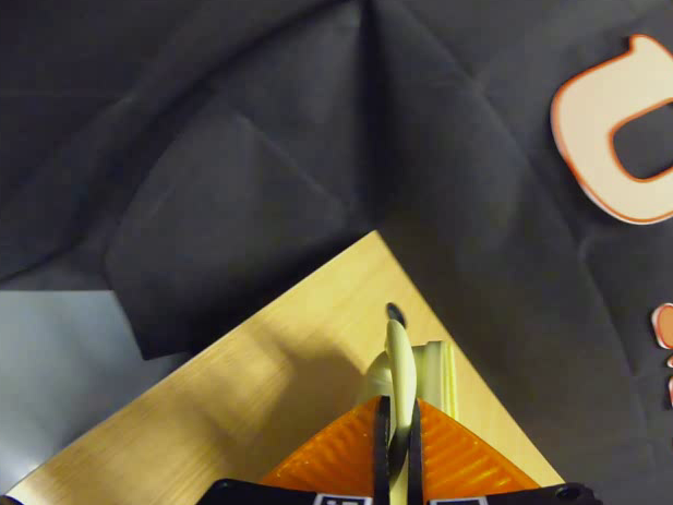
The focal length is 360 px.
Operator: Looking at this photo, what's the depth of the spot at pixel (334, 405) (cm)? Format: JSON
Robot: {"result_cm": 36.5}
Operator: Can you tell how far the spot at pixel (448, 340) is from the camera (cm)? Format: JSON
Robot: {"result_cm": 67.5}
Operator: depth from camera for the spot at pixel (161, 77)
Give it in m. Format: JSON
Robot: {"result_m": 0.390}
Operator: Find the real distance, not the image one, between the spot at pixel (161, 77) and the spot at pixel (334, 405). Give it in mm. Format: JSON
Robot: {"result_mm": 538}
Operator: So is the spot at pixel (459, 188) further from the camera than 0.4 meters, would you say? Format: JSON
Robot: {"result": true}
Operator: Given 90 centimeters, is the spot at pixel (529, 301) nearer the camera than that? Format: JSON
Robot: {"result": true}
